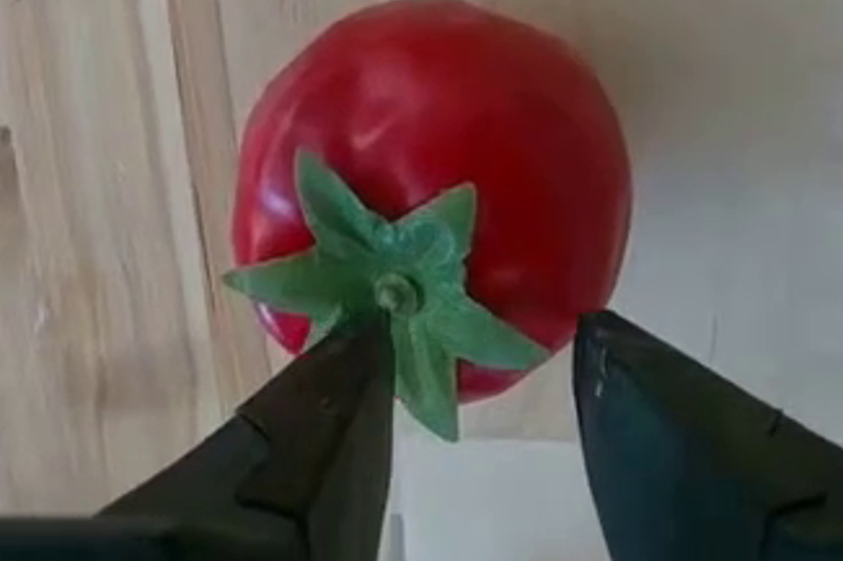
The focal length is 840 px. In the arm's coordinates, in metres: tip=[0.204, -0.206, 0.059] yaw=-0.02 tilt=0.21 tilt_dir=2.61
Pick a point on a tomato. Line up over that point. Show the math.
Tomato: at (438, 96)
Where the gripper would land: (500, 327)
Gap right in the image ≈ -0.010 m
Gap up in the image ≈ 0.031 m
Image right, in the arm's axes = (cos(yaw), sin(yaw)) = (cos(-0.02), sin(-0.02)) = (1.000, -0.020)
Image up, in the arm's axes = (-sin(yaw), cos(yaw)) = (0.020, 1.000)
Move = gap right × image right + gap up × image up = -0.010 × (1.000, -0.020) + 0.031 × (0.020, 1.000) = (-0.009, 0.031) m
Target = tip + move = (0.204, -0.206) + (-0.009, 0.031) = (0.195, -0.175) m
Length of the move = √((-0.009)² + 0.031²) = 0.032 m
Already lined up (within 0.02 m)? 0.032 ≥ 0.02, so no
